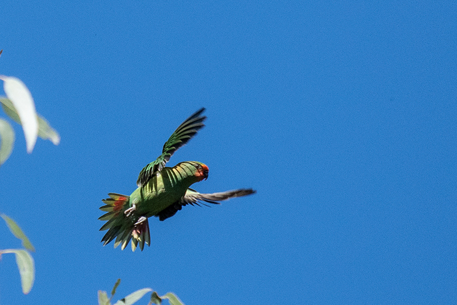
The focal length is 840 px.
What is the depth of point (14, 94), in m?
0.62
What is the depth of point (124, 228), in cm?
93.4
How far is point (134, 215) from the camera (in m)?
0.93
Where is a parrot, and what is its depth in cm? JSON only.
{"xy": [160, 192], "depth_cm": 90.3}
